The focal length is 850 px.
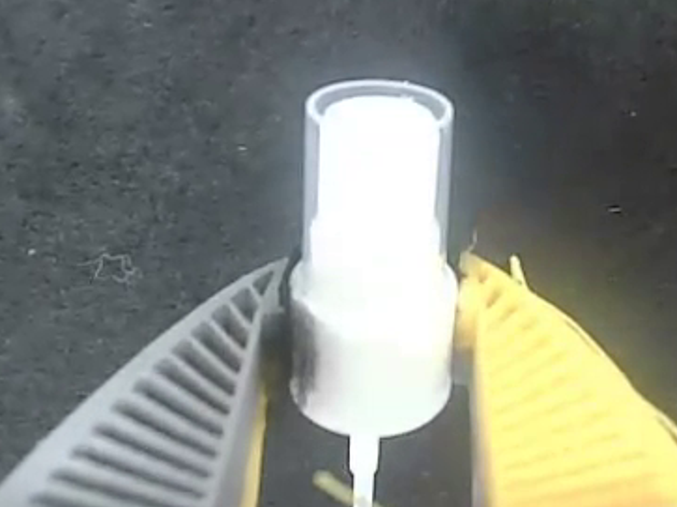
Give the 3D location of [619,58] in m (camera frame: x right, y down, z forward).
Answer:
(0.048, -0.033, 0.139)

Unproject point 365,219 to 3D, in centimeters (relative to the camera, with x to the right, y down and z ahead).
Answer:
(0.4, -0.4, 11.2)

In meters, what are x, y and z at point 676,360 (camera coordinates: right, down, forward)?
(0.070, 0.022, 0.174)

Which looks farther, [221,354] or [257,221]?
[257,221]

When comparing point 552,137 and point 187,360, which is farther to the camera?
point 552,137

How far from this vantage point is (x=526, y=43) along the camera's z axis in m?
0.138

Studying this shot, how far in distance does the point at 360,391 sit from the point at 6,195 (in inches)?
3.09

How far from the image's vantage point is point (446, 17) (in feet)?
0.447

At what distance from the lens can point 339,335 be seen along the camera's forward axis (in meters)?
0.118

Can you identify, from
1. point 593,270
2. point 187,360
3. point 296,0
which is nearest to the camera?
point 187,360

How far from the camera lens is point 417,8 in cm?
13.5

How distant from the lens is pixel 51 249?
0.165 metres

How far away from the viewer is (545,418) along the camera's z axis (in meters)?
0.099

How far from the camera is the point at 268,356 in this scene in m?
0.118

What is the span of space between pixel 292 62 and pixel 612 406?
77mm

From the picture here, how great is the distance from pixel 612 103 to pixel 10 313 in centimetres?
12.1

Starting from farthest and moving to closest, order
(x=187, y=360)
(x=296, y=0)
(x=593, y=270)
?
(x=593, y=270), (x=296, y=0), (x=187, y=360)

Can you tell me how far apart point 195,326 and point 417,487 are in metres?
0.097

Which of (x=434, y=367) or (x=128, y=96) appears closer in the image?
(x=434, y=367)

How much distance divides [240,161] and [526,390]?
71 millimetres

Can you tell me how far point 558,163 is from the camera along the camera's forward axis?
0.493ft

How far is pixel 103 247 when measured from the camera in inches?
6.45
